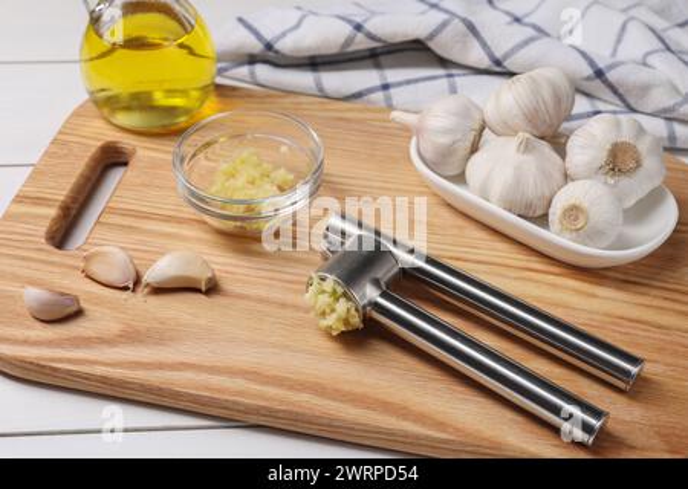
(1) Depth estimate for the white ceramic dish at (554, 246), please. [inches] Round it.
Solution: 29 inches.
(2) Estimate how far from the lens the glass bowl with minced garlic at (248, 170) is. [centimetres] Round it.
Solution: 75 centimetres.
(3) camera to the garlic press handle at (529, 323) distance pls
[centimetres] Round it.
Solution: 69 centimetres.
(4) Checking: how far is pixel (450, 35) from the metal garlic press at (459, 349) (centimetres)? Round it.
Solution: 27 centimetres.
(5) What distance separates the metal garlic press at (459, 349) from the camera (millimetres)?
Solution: 668 millimetres.
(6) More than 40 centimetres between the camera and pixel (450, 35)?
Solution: Yes.
